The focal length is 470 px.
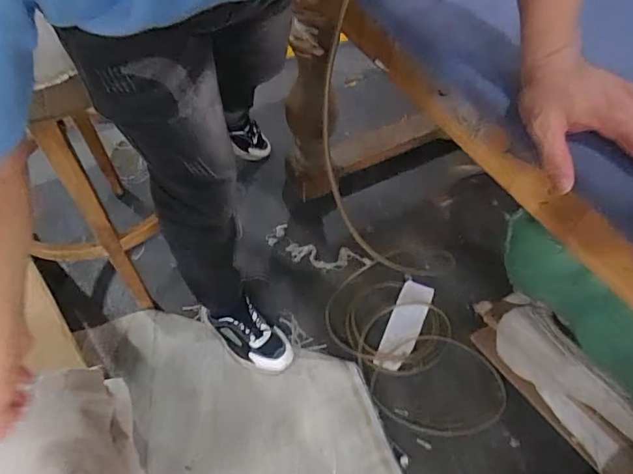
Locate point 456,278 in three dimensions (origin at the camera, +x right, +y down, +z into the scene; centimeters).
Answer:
(36.7, 11.0, 123.3)

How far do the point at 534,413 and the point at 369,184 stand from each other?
2.535 feet

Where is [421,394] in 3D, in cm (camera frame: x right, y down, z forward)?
(23.5, 35.6, 105.6)

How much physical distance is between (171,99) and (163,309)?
0.71 metres

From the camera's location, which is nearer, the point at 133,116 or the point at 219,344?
the point at 133,116

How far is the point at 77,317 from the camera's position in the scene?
1.15 metres

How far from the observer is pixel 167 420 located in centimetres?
99.9

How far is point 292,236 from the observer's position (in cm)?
131.6

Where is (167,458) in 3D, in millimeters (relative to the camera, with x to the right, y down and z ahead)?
(-309, 459, 973)

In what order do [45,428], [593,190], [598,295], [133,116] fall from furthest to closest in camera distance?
1. [598,295]
2. [45,428]
3. [133,116]
4. [593,190]

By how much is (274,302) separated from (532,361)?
604 mm

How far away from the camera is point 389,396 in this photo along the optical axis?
1.05 metres

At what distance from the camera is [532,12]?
0.45 metres

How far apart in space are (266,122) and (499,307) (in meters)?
0.88

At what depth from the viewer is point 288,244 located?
1.29 m

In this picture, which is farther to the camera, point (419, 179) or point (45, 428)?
point (419, 179)

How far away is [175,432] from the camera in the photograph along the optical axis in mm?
983

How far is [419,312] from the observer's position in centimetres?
118.5

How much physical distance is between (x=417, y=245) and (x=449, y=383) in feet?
1.34

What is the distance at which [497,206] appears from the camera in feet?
4.39

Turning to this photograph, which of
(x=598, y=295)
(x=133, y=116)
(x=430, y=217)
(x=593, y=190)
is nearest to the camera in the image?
(x=593, y=190)

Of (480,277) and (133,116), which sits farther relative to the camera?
(480,277)

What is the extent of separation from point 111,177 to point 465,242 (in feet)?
3.31
